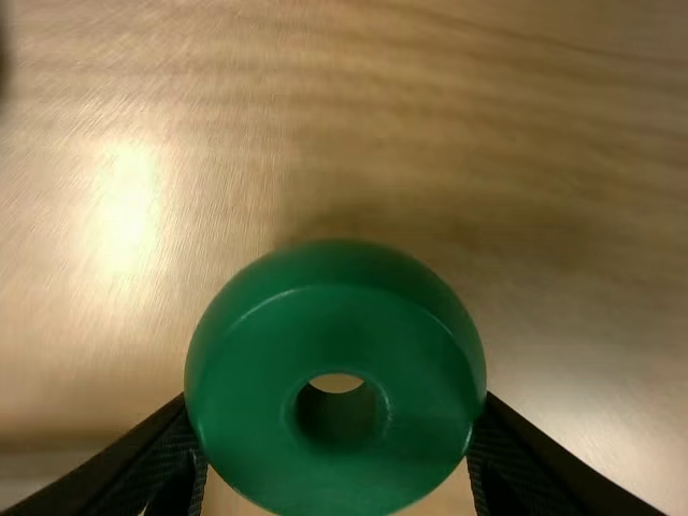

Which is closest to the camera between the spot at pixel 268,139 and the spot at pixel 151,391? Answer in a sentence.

It looks like the spot at pixel 268,139 is nearer.

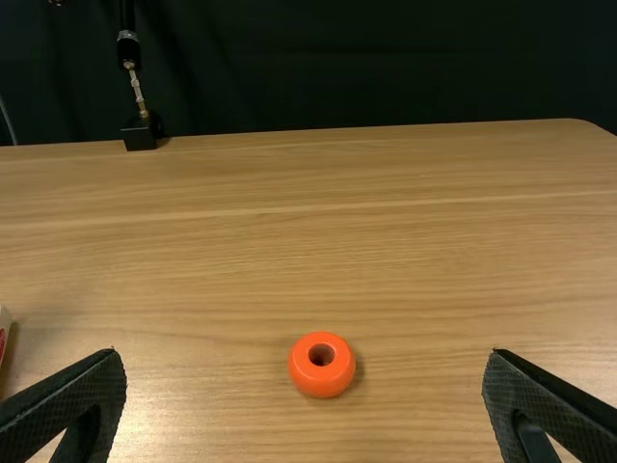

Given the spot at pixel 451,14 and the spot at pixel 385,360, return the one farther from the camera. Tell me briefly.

The spot at pixel 451,14.

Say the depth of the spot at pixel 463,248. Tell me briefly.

Estimated at 352 millimeters.

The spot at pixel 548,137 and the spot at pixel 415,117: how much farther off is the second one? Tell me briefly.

By about 128 millimeters.

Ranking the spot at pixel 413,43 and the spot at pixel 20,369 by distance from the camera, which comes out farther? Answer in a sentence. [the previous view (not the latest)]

My answer is the spot at pixel 20,369.

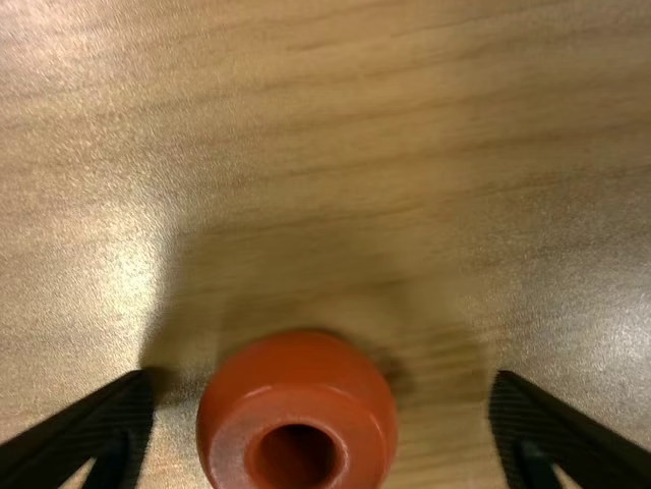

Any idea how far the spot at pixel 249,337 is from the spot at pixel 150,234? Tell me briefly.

Estimated: 33 millimeters.

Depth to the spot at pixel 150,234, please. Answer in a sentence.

I'd estimate 87 millimeters.

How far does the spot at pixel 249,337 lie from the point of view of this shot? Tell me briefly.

94 millimeters.

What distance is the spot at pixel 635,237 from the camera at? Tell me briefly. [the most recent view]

About 89 millimeters.

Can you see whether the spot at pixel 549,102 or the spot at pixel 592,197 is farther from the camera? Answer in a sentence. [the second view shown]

I'd go with the spot at pixel 549,102.

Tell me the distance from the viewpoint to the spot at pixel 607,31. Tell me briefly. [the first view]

Estimated at 85 millimeters.

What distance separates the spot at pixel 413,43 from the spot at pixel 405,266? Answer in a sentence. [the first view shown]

It's about 46 millimeters.

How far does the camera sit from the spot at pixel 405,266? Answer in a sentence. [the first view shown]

Its depth is about 79 millimeters.

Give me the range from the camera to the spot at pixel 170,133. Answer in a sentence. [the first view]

The depth is 90 millimeters.

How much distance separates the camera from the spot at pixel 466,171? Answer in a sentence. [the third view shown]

It's 84 millimeters away.

